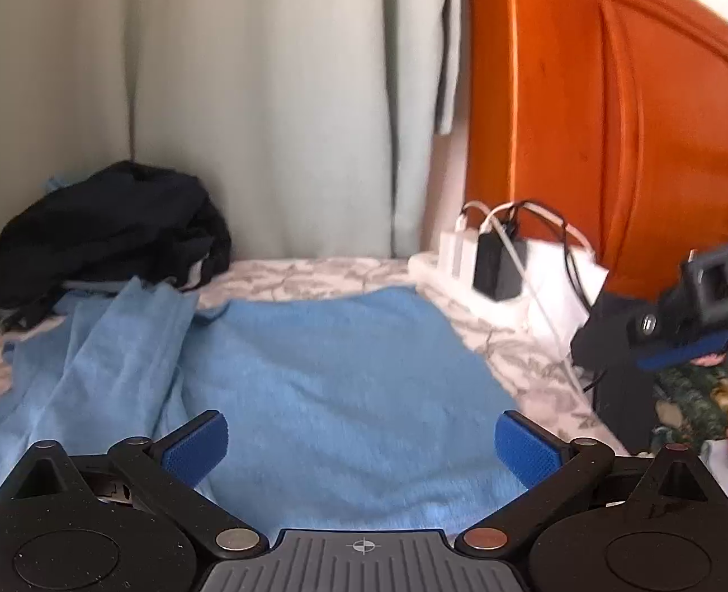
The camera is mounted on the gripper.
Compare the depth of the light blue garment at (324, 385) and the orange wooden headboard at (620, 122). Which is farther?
the orange wooden headboard
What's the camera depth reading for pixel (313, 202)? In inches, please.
22.8 inches
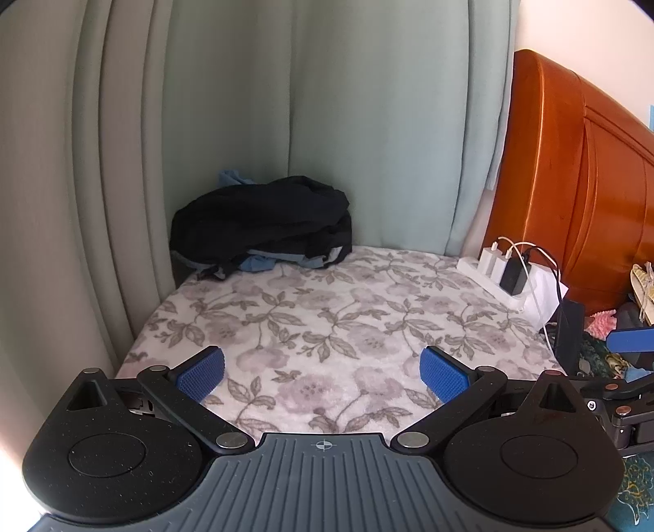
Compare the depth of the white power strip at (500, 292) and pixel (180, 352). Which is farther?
the white power strip at (500, 292)
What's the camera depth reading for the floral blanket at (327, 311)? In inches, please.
18.8 inches
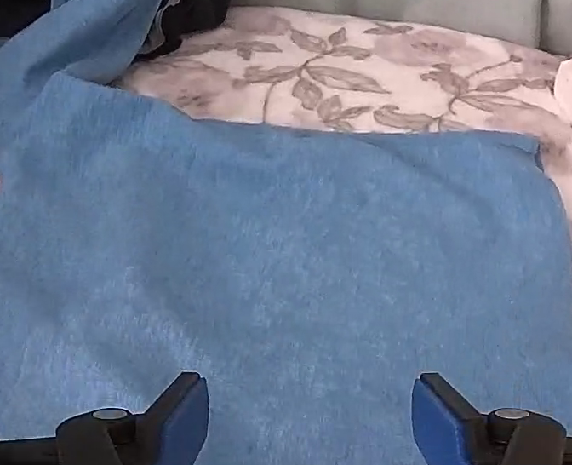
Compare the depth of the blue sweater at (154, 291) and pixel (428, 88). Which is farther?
pixel (428, 88)
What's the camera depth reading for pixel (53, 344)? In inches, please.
9.6 inches
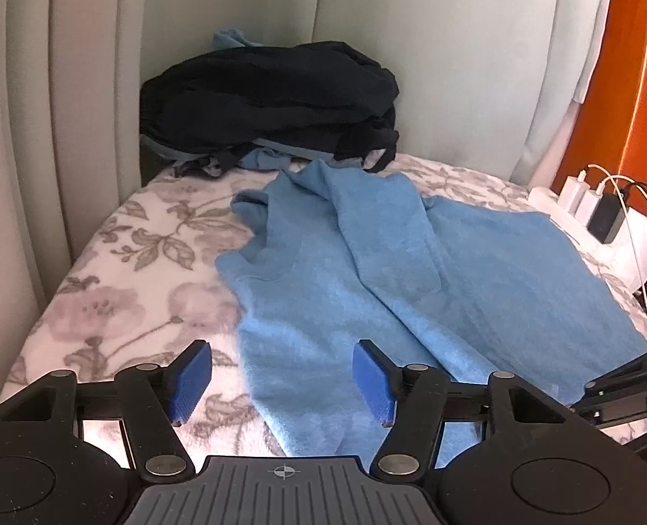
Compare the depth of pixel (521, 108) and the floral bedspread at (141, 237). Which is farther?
pixel (521, 108)
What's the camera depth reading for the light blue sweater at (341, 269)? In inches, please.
12.7 inches
